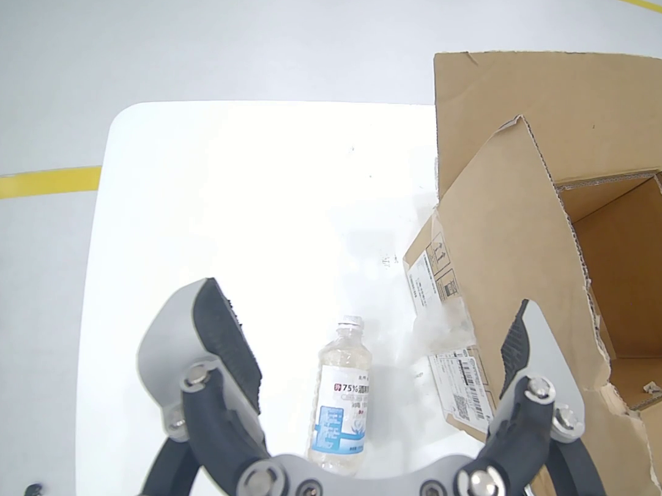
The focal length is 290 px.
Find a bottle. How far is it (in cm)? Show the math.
Position in the image: (337, 432)
Edge pixels: (315, 391), (367, 397)
Apparent size = sqrt((367 - 315)^2 + (397 - 391)^2) = 52 px
Real size: about 5.9 cm
Depth = focal length * real size / apparent size = 290 * 5.9 / 52 = 32.9 cm
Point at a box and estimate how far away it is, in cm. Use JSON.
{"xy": [650, 275], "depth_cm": 35.9}
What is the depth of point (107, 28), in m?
0.469
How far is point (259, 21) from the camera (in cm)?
51.5
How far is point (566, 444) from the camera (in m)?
0.080
